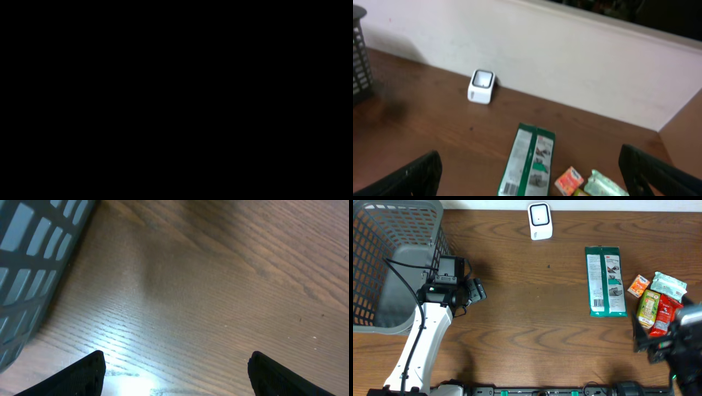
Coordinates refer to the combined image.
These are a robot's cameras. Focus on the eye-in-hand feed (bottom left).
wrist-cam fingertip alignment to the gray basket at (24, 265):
left 9.9 centimetres; up 4.1 centimetres
